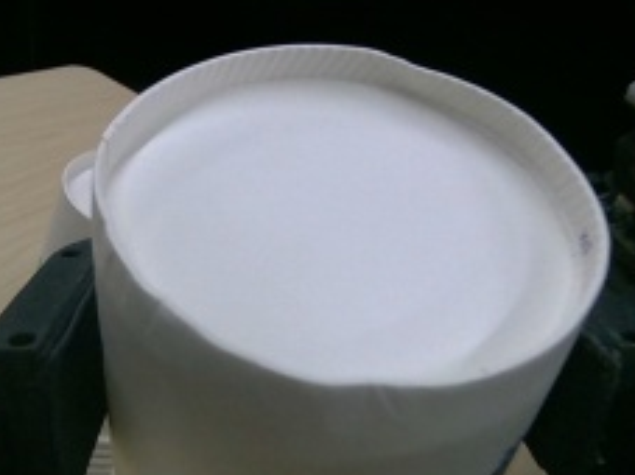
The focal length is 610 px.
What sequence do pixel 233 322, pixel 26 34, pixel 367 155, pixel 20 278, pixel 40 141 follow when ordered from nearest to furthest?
pixel 233 322
pixel 367 155
pixel 20 278
pixel 40 141
pixel 26 34

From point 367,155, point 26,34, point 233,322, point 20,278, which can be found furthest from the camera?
point 26,34

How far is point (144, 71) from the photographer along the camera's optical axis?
137.7 centimetres

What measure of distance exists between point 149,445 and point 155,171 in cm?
3.4

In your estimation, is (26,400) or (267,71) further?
(267,71)

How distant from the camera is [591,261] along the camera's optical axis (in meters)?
0.073

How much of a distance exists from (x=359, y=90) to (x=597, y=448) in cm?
5.8

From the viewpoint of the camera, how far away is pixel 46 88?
1.967ft

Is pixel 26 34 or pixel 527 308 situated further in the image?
pixel 26 34

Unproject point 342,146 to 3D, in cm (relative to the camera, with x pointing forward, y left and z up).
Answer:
(8.5, -0.3, 1.2)

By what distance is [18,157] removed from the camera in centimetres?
48.2

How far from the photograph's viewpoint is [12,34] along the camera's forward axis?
1.420 m

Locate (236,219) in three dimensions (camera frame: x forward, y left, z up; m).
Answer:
(0.073, 0.010, 0.002)

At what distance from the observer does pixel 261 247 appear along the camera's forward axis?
7.1cm

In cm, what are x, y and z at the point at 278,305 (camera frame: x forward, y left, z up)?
(6.5, 0.4, -0.7)

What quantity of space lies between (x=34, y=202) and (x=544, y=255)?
44.3cm

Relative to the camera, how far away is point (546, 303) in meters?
0.071

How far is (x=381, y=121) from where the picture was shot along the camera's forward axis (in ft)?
0.294

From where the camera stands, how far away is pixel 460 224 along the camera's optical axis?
3.06 inches

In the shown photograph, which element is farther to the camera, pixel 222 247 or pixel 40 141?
pixel 40 141

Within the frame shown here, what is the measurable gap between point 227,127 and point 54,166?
46.2 cm

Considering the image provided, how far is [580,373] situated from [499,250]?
20 mm

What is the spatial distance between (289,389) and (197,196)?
2.9 centimetres
